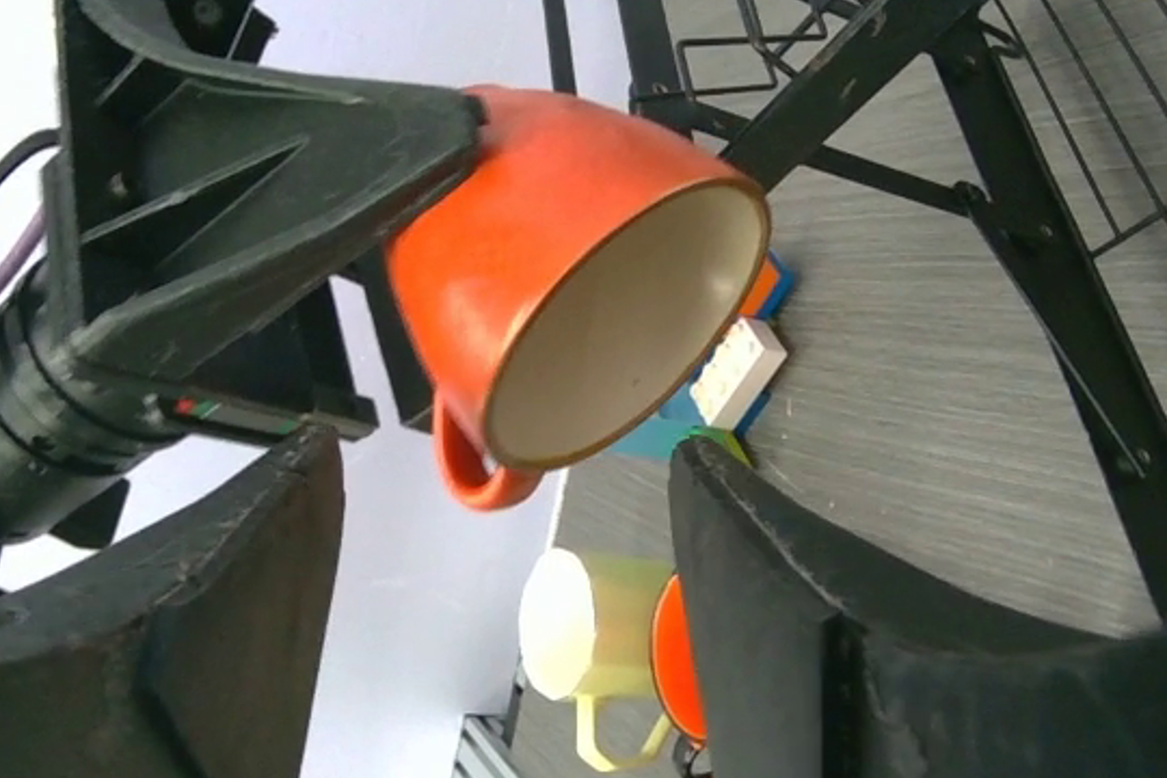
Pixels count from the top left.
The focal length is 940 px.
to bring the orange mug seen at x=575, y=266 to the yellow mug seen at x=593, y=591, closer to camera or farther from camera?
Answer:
farther
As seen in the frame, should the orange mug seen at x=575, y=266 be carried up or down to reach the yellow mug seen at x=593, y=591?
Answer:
down
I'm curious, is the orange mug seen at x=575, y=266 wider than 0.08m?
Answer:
no
